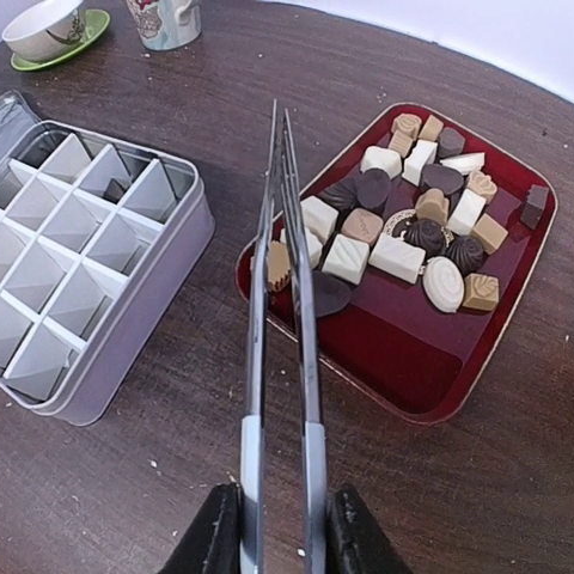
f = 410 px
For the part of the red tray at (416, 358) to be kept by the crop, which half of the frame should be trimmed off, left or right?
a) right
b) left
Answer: b
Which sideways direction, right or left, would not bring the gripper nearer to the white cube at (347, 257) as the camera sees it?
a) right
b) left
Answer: b
